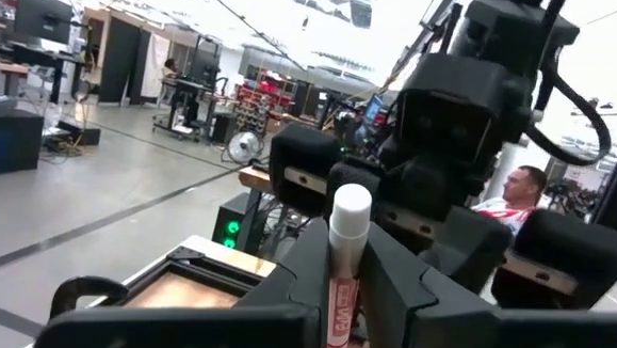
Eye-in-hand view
Operator: Find the distance between the red marker at (345,264) and the camera. Use centimeters.
Robot: 9.2cm
Operator: Does point (273,278) lie farther from the camera than point (223,44)? Write 1 for yes and 0 for no.
Robot: 0
Operator: how far away is point (577,265) from the red marker at (345,264)
Use centimeters.
Robot: 13.1cm
Operator: how far away is point (577,265) from the camera in this shot
Use centimeters.
Robot: 15.4cm
